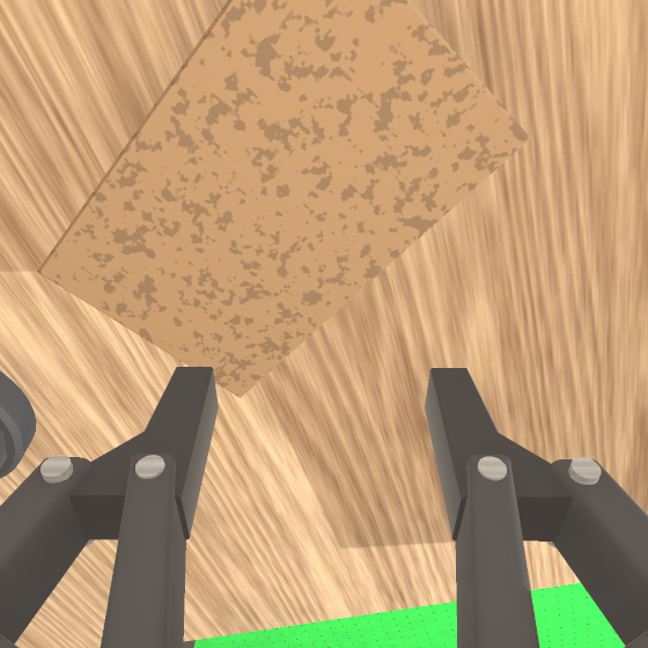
Question: Distance from the jaw tips to the box at pixel (280, 179) along the approach axis, in centimetres? A rough figure will do. Write numbers in words.
Answer: Five centimetres.

Question: How close are the fingertips to the spot at (321, 453), distance-wise, in centimetres? A rough figure will do. Write numbers in words.
Answer: Twenty-two centimetres.

Question: Along the approach axis, how far is the spot at (340, 19) ahead of the jaws, in centimetres? A rough figure will do. Write numbers in words.
Answer: Five centimetres.

Question: Compute the distance along the gripper's forward axis from the finger tips to the spot at (521, 185). (in centimetres) A rough figure will do. Write numbers in words.
Answer: Fourteen centimetres.

Question: From the wrist camera view, is the box at pixel (280, 179) on the gripper's left side? Return a boolean.
Answer: True

Question: Work out how far left or right the spot at (521, 185) is from the claw. (in centimetres) A rough figure will do. Write numbers in words.
Answer: Right by eight centimetres.

